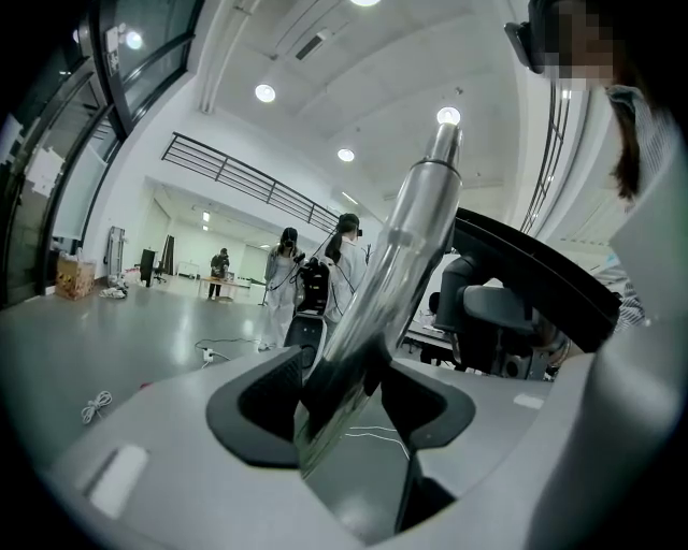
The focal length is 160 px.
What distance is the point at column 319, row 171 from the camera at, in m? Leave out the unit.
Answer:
5.62
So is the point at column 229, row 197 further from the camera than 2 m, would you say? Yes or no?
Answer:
Yes.
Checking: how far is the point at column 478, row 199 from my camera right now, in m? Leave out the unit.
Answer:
5.30
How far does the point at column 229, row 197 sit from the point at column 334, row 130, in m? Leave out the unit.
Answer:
3.79
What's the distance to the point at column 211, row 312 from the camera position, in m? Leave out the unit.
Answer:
2.63
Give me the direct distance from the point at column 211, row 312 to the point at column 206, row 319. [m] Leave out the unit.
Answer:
0.54
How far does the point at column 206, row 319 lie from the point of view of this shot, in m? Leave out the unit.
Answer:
2.19
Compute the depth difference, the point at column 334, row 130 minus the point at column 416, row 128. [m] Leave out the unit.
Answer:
0.65
